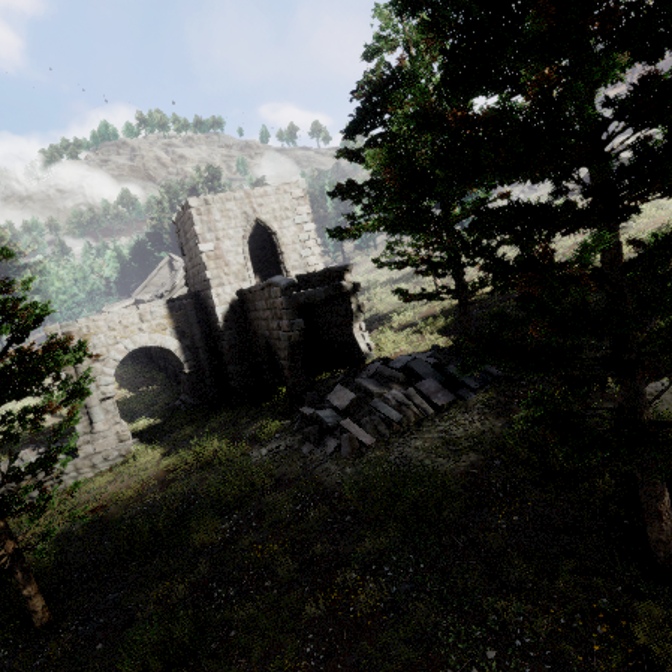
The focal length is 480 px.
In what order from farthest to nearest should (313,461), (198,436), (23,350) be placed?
1. (198,436)
2. (313,461)
3. (23,350)

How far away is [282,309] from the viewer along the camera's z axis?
17.6m

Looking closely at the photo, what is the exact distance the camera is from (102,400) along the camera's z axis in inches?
851

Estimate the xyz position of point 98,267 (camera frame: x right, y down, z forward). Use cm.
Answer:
(-3975, -1151, 7671)

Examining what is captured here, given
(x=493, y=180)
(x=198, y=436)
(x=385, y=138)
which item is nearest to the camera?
(x=493, y=180)

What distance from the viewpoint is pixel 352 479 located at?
10406 mm

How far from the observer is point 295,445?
1495 cm

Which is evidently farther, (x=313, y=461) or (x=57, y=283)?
(x=57, y=283)

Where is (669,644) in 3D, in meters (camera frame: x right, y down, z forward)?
(3.60, 3.35, 5.54)

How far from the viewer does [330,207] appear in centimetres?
6868

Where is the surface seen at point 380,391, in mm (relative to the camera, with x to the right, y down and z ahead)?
(1294, 1647, 14466)

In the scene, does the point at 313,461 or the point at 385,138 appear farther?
the point at 385,138

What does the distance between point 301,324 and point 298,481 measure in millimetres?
6490

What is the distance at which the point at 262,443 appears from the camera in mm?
16615

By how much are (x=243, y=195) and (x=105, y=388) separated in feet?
36.7

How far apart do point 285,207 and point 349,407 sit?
495 inches

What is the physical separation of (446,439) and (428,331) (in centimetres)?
963

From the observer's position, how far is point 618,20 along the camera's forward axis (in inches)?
194

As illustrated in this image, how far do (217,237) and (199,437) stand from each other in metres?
9.13

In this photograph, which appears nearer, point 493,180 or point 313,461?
point 493,180

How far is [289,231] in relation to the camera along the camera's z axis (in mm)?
23531

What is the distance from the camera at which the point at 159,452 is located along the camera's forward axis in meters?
19.3

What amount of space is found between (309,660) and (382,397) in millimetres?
8351
